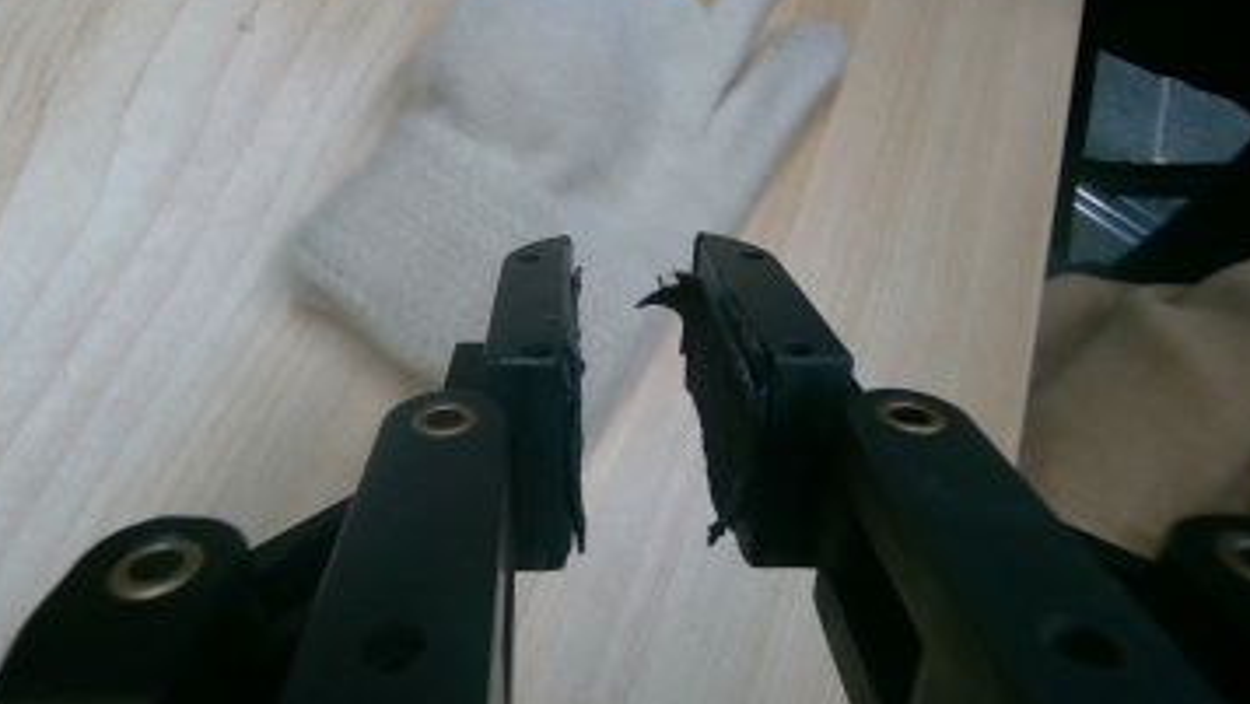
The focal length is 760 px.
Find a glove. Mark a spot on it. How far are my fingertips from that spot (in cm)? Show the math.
Where the fingertips would meet: at (649, 329), depth ≈ 11.2 cm
Glove: at (593, 127), depth ≈ 18.2 cm
Ahead = object depth − fingertip depth = 18.2 − 11.2 = 7.0 cm
Right of the fingertips ≈ -0.7 cm
Down from the fingertips ≈ -4.7 cm
Distance = √(ahead² + right² + down²) = √(7.0² + (-0.7)² + (-4.7)²) = 8.5 cm
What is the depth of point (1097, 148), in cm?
109.6
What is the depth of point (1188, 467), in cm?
22.4
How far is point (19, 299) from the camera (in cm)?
15.4
